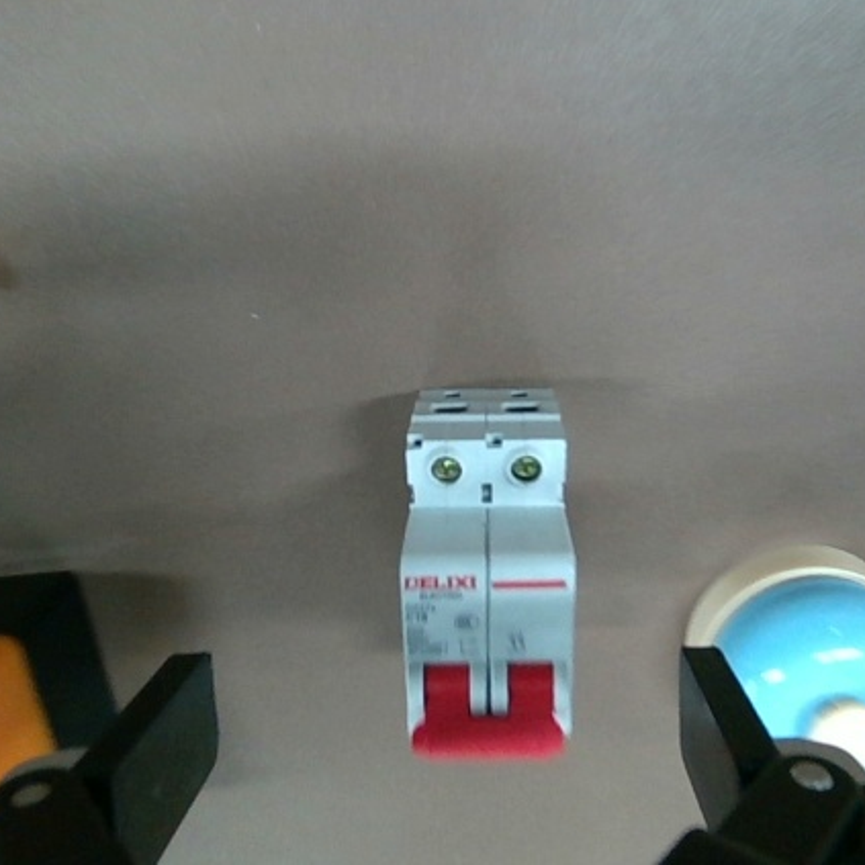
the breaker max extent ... 90 millimetres.
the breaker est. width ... 37 millimetres.
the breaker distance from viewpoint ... 169 millimetres.
